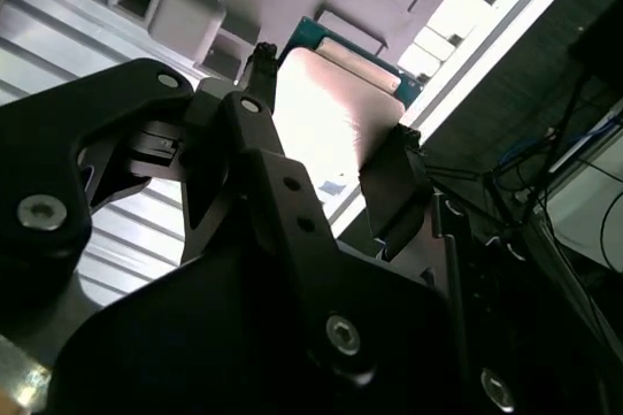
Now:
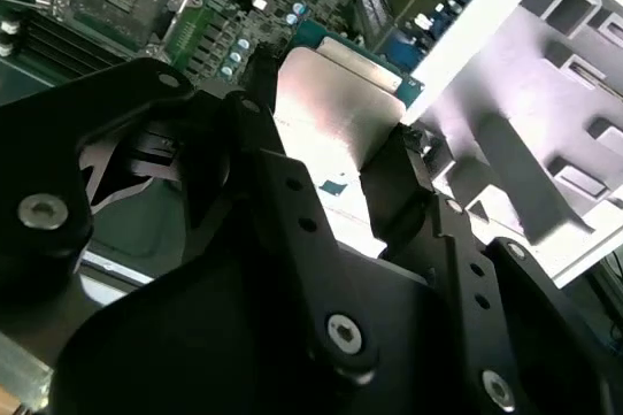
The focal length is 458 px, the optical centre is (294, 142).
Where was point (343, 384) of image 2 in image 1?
on the gripper
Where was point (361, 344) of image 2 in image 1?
on the gripper
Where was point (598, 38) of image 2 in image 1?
out of view
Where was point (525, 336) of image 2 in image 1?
on the gripper
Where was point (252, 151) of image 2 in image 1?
on the gripper
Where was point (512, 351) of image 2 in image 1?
on the gripper
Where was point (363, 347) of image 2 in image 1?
on the gripper
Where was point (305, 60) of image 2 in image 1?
moved
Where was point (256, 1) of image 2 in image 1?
out of view
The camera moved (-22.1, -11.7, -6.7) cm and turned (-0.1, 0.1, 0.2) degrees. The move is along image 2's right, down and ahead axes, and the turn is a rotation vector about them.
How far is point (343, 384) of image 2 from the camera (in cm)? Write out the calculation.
In image 1: it moves with the camera, so can't triangulate
Depth by eye ≈ 5.7 cm
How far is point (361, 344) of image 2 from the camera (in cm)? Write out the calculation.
In image 1: it moves with the camera, so can't triangulate
Depth by eye ≈ 6.2 cm
